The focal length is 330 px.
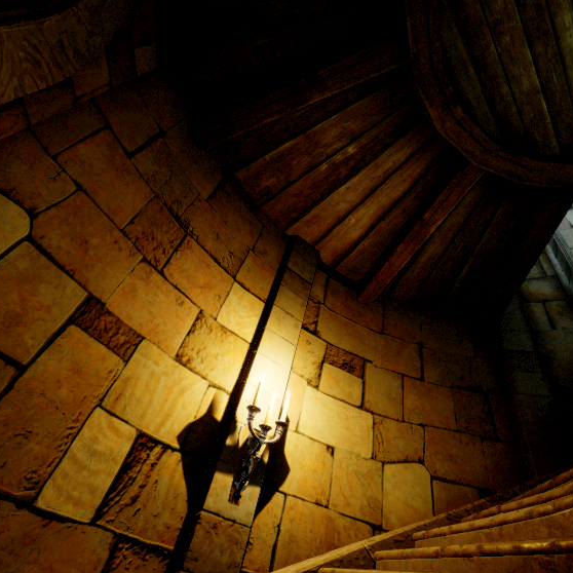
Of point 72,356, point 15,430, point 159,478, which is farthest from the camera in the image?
point 159,478

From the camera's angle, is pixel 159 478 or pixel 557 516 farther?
pixel 159 478

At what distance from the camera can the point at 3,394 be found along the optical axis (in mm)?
2032

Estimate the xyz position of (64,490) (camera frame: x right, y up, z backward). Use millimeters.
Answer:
(-1429, -1316, -2148)

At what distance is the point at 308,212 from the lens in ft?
15.8

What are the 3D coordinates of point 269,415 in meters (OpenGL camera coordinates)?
(-0.15, -1.21, -3.07)

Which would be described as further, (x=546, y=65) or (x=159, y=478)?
(x=546, y=65)

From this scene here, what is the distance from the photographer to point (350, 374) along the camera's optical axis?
14.2 ft

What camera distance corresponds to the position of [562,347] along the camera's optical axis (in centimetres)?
472

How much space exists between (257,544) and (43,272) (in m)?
2.74

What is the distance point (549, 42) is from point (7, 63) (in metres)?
4.07

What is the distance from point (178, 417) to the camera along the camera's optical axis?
288 centimetres

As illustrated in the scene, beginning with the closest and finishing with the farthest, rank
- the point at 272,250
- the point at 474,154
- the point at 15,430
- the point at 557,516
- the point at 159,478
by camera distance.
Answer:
the point at 557,516, the point at 15,430, the point at 159,478, the point at 474,154, the point at 272,250

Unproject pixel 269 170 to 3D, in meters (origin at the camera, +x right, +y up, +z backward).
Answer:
(-0.22, 1.57, -4.53)

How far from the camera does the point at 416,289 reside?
5.35 metres

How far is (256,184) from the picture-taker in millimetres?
4718

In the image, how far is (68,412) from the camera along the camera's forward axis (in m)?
2.29

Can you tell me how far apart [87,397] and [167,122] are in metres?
2.90

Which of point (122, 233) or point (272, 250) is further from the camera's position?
point (272, 250)

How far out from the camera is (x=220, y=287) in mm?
3802

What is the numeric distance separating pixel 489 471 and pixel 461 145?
3.71 meters

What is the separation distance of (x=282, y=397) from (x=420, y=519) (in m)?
1.94

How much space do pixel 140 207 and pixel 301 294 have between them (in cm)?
223
